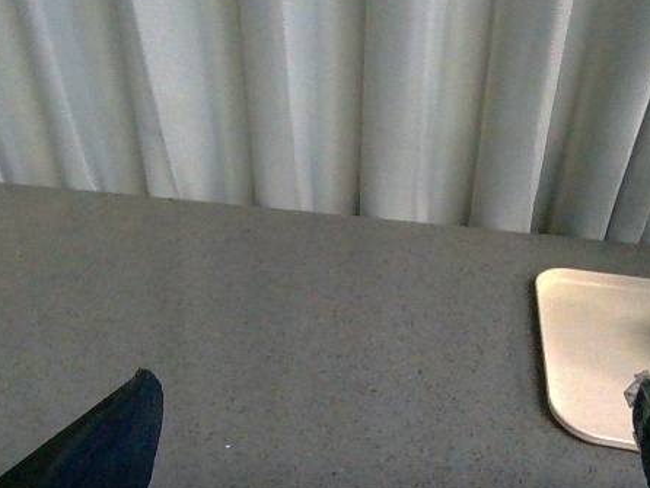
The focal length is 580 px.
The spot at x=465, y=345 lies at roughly 48.4 cm from the camera.
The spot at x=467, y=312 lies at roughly 52.8 cm from the camera.
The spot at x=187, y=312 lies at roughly 52.8 cm from the camera.
